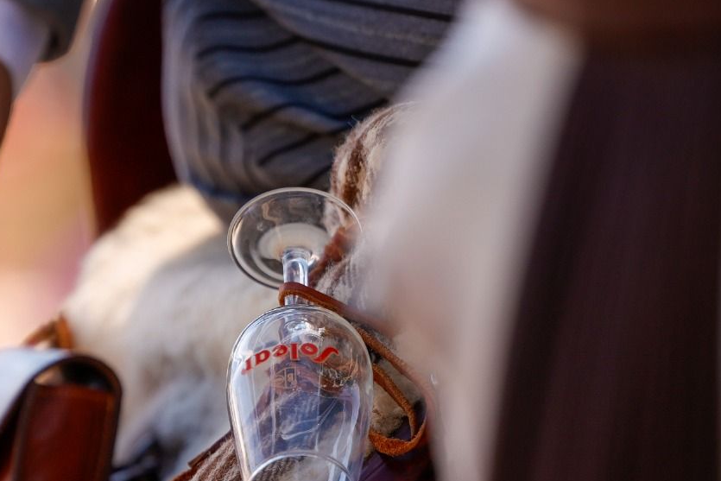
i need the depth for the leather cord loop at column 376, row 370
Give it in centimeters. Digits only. 99
